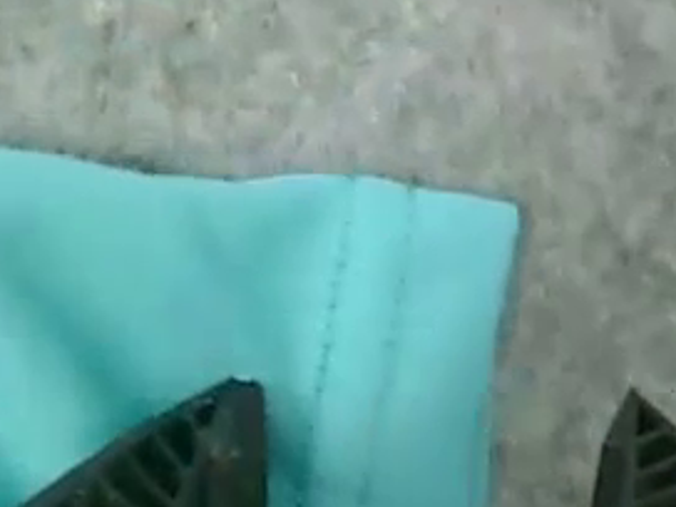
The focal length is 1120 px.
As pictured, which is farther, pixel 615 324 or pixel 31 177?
pixel 615 324

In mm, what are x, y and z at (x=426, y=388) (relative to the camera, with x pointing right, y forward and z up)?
(10, 121, -15)

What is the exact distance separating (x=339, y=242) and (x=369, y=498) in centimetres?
2.7

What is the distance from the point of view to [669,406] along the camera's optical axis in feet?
0.45

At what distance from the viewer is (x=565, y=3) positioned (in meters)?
0.14

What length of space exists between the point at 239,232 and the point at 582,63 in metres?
0.05

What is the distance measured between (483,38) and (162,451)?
0.199 ft

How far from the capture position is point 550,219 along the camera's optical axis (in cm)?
13.3

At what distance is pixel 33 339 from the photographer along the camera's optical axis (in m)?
0.11

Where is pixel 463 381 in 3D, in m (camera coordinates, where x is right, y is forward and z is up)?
(0.014, 0.123, -0.014)

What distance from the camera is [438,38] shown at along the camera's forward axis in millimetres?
131

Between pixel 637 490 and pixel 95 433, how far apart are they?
54 mm

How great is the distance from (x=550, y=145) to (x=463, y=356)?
0.095 ft

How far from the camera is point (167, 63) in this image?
0.12 metres

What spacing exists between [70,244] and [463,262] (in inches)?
1.68

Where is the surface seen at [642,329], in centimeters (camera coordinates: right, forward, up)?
(3.7, 13.5, -0.9)

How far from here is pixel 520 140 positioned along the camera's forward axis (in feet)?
0.44

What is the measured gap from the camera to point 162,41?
12.3 cm

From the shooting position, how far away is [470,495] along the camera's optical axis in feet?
0.41
